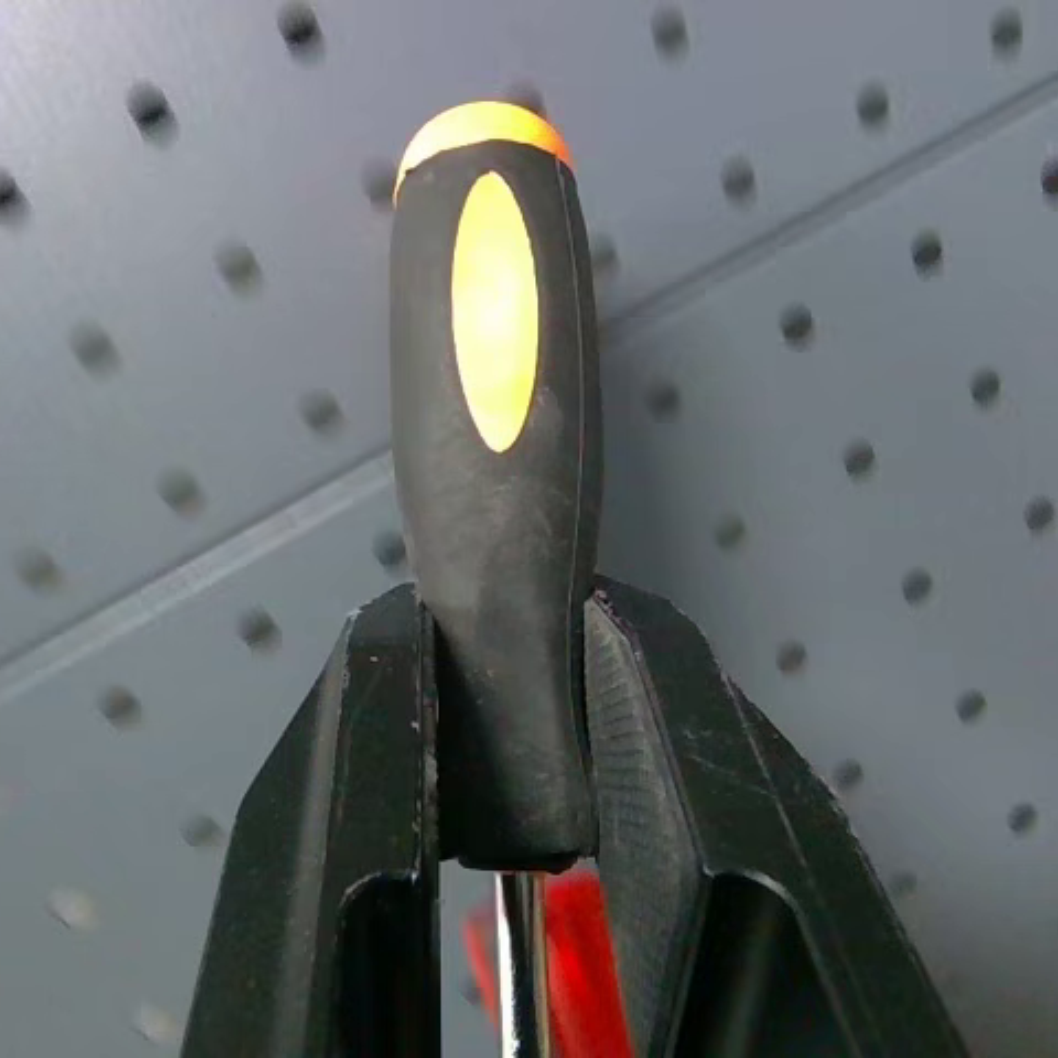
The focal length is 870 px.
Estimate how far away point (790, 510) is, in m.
0.147
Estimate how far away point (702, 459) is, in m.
0.142
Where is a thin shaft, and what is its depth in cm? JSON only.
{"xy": [519, 891], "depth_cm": 8.8}
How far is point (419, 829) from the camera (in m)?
0.063
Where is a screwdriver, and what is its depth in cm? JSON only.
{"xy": [494, 386], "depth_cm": 8.8}
